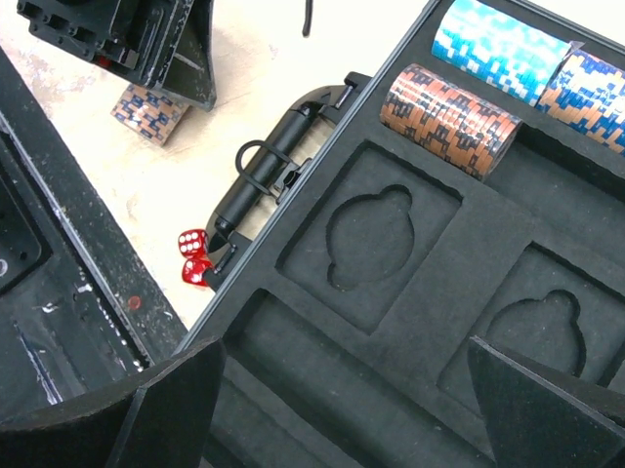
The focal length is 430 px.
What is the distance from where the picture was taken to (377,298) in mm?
233

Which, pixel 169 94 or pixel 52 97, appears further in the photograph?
pixel 52 97

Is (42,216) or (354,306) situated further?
(42,216)

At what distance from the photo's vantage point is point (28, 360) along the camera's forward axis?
32.4cm

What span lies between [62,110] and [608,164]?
401 mm

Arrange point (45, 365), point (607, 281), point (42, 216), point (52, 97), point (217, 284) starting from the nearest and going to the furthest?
point (607, 281) → point (217, 284) → point (45, 365) → point (42, 216) → point (52, 97)

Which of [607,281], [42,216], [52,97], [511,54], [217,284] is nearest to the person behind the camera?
[607,281]

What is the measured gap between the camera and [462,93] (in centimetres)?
21.9

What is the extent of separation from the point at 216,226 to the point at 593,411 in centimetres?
25.1

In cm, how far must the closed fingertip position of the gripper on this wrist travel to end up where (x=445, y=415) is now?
9.5

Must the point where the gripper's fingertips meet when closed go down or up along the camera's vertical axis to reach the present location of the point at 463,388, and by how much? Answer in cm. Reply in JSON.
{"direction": "down", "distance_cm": 4.3}

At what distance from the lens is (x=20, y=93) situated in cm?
39.1

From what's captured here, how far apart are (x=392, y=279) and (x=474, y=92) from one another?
0.116m

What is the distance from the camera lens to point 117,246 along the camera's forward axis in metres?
0.336

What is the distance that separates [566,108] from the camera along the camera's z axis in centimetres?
21.1

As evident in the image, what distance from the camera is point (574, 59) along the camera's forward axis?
8.14 inches

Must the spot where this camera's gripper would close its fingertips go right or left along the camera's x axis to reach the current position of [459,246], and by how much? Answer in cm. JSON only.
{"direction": "right", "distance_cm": 6.6}

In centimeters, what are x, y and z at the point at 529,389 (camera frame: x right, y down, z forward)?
(5.0, 3.6, 9.2)

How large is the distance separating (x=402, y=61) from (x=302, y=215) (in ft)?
0.360

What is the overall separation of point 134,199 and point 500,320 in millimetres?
273

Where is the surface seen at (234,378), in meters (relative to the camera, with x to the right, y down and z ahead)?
(-0.042, 0.079, 0.234)

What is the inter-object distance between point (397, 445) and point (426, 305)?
7.9cm

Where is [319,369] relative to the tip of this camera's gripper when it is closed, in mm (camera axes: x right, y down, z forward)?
(-7, 40, 98)

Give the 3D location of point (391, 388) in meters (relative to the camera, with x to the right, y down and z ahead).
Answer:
(0.044, 0.086, 0.230)

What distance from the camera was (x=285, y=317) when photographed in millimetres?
252

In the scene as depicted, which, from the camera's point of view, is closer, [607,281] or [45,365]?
[607,281]

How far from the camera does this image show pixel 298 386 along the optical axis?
0.796ft
